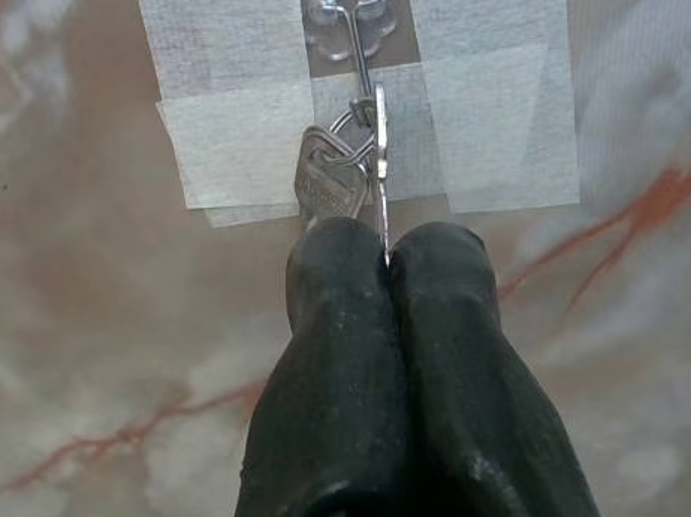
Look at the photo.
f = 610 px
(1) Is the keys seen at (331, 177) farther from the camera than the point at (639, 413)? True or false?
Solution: false
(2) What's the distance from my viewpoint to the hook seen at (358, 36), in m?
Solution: 0.129 m.
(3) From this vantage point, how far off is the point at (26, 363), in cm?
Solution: I'd estimate 16.9 cm.
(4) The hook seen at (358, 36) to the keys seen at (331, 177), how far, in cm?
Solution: It comes to 3.3 cm.
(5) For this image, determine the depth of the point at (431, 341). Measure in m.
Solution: Looks like 0.068 m.
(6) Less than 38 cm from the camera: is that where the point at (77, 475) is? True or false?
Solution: true
